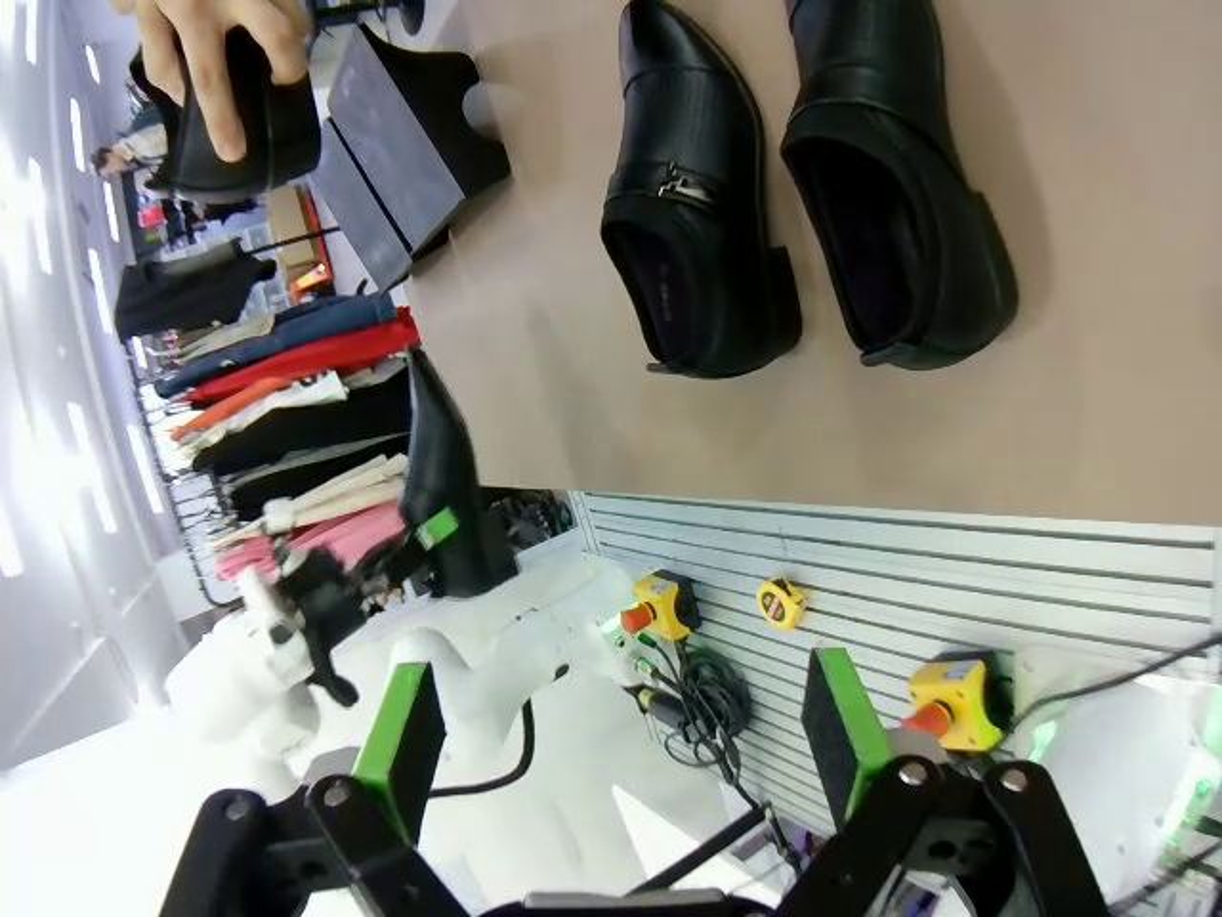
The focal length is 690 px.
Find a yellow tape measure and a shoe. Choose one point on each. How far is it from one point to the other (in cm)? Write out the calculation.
Yellow tape measure: at (783, 602), depth ≈ 76.8 cm
Shoe: at (884, 243), depth ≈ 32.5 cm
Difference across the image ≈ 27.5 cm
Depth difference = 76.8 - 32.5 = 44.3 cm
Distance = √(difference across the image² + depth difference²) = √(27.5² + 44.3²) = 52.1 cm
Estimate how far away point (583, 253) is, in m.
0.638
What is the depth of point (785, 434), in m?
0.503
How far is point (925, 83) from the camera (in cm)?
26.2
